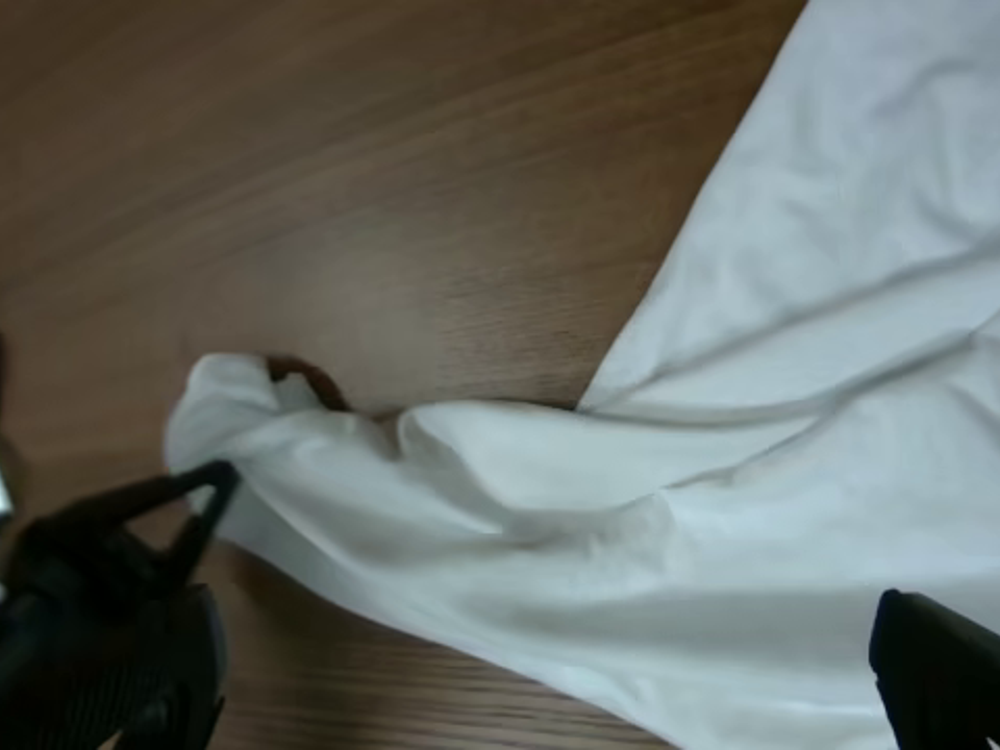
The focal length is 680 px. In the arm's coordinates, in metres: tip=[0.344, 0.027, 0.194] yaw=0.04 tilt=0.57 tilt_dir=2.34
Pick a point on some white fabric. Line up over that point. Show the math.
White fabric: pixel (909, 405)
Where the gripper would land: (757, 451)
Offset right in the image ≈ 0.057 m
Offset up in the image ≈ 0.022 m
Image right, in the arm's axes = (cos(yaw), sin(yaw)) = (cos(0.04), sin(0.04)) = (0.999, 0.040)
Image up, in the arm's axes = (-sin(yaw), cos(yaw)) = (-0.040, 0.999)
Move = offset right * image right + offset up * image up = 0.057 * (0.999, 0.040) + 0.022 * (-0.040, 0.999) = (0.056, 0.024) m
Target = tip + move = (0.344, 0.027) + (0.056, 0.024) = (0.400, 0.051) m
Length of the move = sqrt(0.056^2 + 0.024^2) = 0.061 m
Lined up before the move (within 0.02 m)? 0.061 >= 0.02, so no
